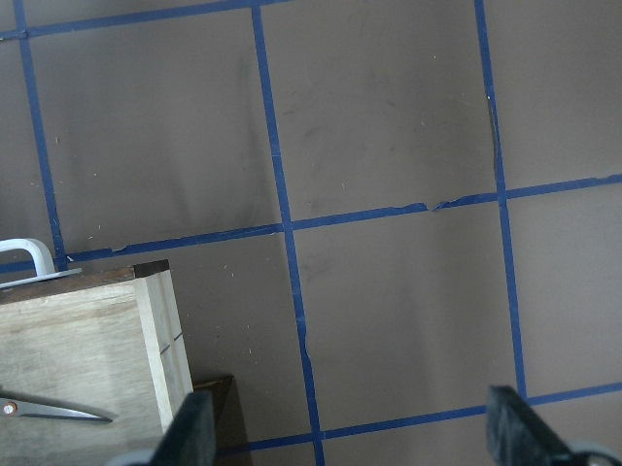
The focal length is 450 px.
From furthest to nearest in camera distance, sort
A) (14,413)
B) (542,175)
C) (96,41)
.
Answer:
1. (542,175)
2. (96,41)
3. (14,413)

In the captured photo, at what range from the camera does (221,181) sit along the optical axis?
483 millimetres

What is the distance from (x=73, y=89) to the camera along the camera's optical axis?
46.9 centimetres

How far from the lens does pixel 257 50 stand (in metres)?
0.474

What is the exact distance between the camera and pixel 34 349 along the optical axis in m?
0.371

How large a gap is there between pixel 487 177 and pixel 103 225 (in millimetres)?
418

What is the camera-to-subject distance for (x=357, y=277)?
49.6 centimetres

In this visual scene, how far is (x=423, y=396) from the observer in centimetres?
50.9

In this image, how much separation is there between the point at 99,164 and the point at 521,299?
483mm

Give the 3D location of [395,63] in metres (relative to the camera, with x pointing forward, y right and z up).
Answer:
(0.481, 0.088, 0.183)

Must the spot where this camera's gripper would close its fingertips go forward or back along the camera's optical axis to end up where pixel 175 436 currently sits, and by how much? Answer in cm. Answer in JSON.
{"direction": "back", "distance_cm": 4.4}

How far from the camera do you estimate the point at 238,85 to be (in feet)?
1.561

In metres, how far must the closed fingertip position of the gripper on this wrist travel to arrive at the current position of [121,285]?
0.271

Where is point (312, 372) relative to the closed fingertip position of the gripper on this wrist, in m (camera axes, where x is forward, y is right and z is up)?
(0.342, -0.012, -0.095)

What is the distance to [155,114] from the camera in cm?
47.4

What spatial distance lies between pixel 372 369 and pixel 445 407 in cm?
9.5

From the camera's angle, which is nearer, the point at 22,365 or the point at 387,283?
the point at 22,365

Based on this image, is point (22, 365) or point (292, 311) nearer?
point (22, 365)

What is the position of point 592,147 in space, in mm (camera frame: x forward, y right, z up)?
(496, 309, 97)

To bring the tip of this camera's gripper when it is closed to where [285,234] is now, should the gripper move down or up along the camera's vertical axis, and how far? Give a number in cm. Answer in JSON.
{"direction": "up", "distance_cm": 5.8}

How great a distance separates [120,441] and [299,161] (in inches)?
12.18

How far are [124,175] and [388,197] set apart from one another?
282 millimetres

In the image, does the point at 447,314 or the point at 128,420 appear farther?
the point at 447,314

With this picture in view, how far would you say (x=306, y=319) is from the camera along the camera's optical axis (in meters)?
0.498

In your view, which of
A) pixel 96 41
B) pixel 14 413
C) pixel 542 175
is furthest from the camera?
pixel 542 175

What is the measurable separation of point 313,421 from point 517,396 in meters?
0.409

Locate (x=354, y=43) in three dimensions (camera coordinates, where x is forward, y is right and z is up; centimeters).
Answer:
(47.7, 4.4, 20.3)
